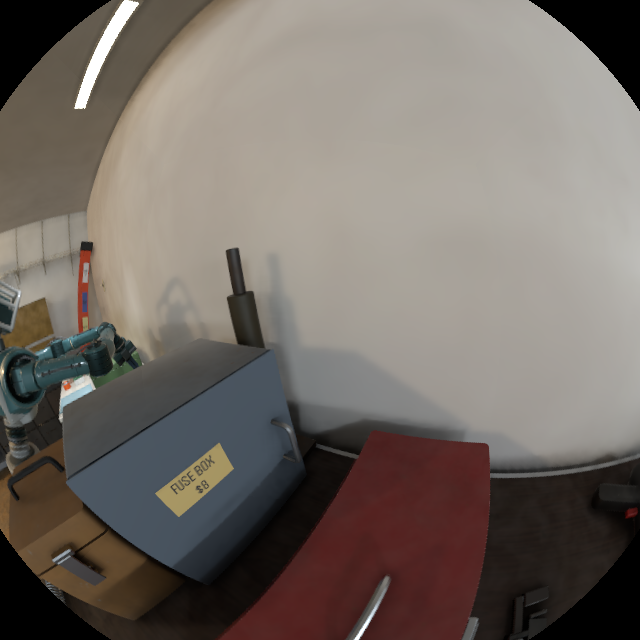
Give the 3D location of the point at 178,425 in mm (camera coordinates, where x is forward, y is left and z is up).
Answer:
(181, 139, -104)

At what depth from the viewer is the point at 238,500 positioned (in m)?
0.236

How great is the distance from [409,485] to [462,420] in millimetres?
160

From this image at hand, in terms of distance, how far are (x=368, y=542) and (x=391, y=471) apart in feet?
0.365

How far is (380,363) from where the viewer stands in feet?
1.190

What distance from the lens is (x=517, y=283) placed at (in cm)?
22.3

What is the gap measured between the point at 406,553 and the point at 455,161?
465 millimetres

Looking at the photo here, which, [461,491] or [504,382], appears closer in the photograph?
[461,491]

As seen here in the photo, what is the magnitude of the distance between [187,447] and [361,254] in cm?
33.1

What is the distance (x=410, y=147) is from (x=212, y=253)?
0.454 metres

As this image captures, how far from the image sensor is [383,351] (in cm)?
35.4

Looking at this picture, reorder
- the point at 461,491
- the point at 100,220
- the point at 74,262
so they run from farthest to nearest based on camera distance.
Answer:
the point at 74,262 > the point at 100,220 > the point at 461,491

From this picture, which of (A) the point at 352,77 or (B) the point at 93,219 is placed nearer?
(A) the point at 352,77

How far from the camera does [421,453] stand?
0.910 ft

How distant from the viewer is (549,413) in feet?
0.743

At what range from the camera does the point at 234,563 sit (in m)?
0.199

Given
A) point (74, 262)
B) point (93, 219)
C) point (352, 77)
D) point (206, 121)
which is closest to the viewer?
point (352, 77)

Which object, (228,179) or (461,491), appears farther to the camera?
(228,179)

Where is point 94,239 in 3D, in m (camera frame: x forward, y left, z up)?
(1.400, 2.242, 0.800)

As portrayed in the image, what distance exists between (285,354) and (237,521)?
0.325m

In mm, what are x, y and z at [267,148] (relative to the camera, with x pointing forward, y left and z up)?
(331, 96, 312)

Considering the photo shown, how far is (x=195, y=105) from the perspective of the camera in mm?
370

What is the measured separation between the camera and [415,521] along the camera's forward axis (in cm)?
17.7
